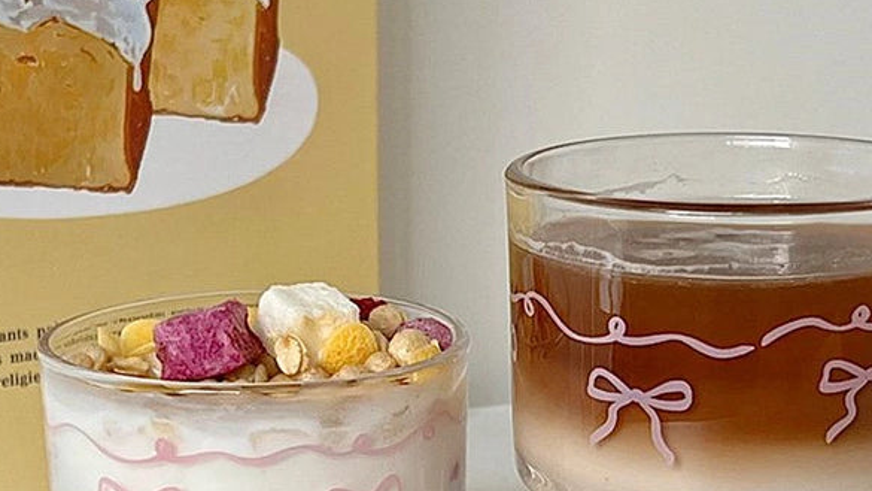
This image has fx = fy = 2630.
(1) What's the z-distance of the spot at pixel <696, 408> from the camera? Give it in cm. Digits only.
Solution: 48.1
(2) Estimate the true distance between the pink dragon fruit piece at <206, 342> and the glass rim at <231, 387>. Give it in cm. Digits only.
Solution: 1.5
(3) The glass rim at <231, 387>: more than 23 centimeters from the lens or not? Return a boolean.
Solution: True
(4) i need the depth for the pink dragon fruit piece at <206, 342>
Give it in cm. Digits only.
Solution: 51.3
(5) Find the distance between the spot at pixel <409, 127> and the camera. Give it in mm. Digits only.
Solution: 767
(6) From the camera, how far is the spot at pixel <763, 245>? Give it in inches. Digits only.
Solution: 18.9
